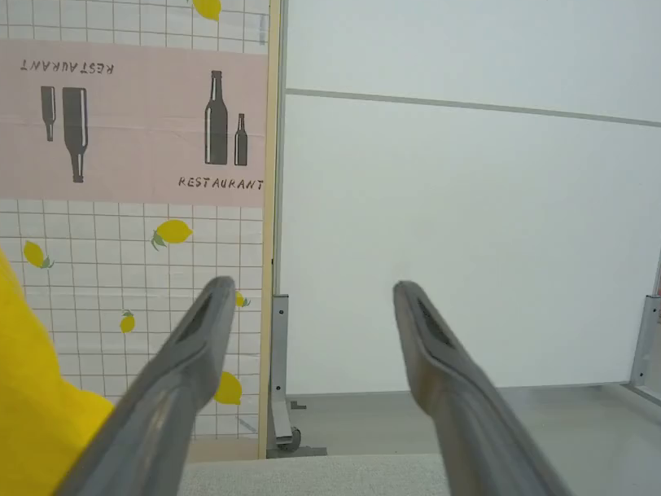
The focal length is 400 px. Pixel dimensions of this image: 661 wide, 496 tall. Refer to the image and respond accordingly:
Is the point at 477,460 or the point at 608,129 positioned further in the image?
the point at 608,129

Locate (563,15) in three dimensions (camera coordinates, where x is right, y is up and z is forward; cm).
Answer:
(59.3, 59.2, 105.1)

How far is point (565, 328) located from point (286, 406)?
83.5cm

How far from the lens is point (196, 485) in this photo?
1.272ft

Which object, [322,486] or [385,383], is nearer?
[322,486]

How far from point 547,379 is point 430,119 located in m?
0.84

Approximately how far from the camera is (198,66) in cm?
76.5

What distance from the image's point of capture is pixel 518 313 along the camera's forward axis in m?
1.17

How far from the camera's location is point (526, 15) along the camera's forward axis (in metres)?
1.03

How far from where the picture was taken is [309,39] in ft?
3.10

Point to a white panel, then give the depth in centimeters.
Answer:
[471,231], 110.1 centimeters

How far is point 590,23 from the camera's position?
3.502 feet

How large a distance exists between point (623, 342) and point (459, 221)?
66.5 centimetres

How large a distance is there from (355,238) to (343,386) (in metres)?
0.41

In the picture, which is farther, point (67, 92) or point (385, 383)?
point (385, 383)

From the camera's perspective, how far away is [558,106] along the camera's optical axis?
3.568 feet

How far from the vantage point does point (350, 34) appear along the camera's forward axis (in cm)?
96.1

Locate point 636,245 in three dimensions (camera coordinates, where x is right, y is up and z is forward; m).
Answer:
(0.882, 0.006, 1.201)
